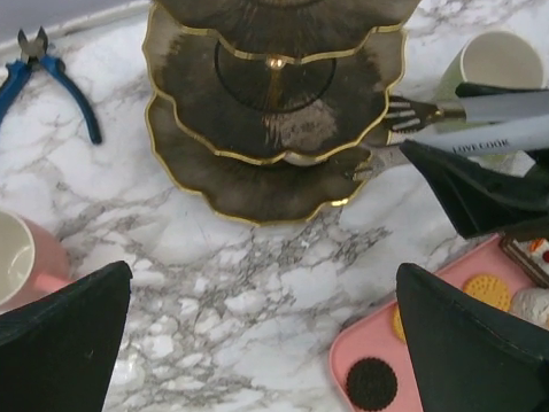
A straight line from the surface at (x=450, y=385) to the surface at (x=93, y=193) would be 0.43 m long.
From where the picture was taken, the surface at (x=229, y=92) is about 0.37 m away.
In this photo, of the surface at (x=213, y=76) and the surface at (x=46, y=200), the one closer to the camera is the surface at (x=213, y=76).
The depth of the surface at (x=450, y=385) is 0.10 m.
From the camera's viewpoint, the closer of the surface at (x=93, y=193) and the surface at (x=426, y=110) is the surface at (x=426, y=110).
